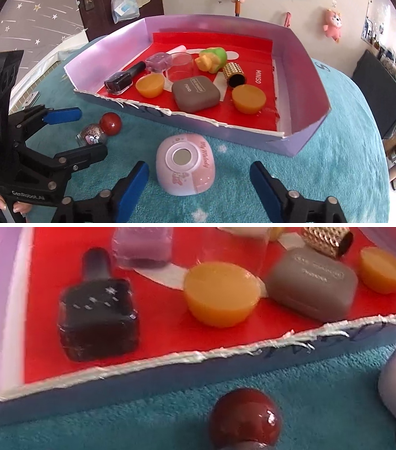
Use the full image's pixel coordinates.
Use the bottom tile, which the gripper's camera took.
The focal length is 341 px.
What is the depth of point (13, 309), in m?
0.17
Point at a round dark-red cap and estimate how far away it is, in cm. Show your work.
Location: (245, 418)
Opposite edges: (208, 420), (280, 414)
Size in pixels = √((280 − 208)² + (420 − 414)²) = 72 px
Physical size ≈ 2.7 cm
Depth = focal length × physical size ÷ size in pixels = 341 × 2.7 ÷ 72 = 12.8 cm
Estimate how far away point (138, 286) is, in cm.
18.1
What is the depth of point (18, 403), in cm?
9.8
